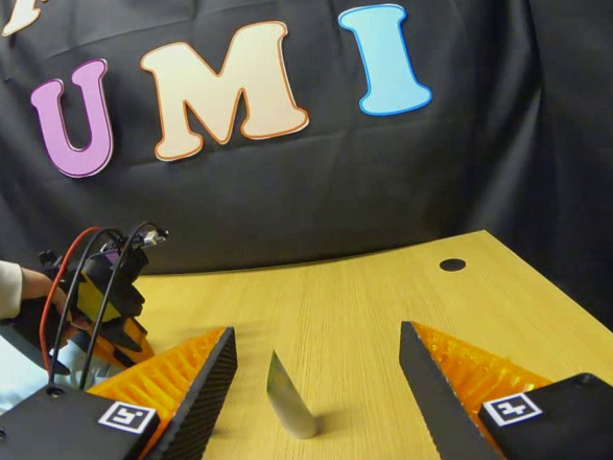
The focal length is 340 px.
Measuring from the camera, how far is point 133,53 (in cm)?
62.3

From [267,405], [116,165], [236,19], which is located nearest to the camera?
[267,405]

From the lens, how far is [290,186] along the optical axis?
0.735 meters

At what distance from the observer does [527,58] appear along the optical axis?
60.3cm

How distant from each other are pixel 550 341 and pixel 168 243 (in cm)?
82.7

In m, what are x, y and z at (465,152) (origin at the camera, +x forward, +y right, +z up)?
(0.706, 0.377, 0.199)

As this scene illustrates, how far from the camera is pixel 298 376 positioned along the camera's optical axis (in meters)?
0.450

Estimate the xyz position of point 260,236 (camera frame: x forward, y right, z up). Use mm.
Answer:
(781, -108, -19)

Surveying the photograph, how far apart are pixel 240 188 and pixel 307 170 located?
0.157 m

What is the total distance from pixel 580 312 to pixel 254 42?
0.880m

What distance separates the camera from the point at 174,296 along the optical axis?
72.8cm

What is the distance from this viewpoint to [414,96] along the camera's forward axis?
0.661 m

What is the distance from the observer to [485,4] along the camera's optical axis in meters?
0.561

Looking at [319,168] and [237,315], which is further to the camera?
[319,168]

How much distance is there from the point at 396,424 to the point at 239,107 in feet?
2.354

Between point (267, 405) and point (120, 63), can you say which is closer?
point (267, 405)

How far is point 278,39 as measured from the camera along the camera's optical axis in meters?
0.630

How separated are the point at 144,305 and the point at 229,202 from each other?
1.125 feet

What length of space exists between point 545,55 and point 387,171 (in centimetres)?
57.0

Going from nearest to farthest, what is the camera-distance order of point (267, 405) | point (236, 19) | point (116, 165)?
point (267, 405), point (236, 19), point (116, 165)

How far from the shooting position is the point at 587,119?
0.542 m

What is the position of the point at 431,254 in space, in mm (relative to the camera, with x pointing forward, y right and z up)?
(724, 284, -70)
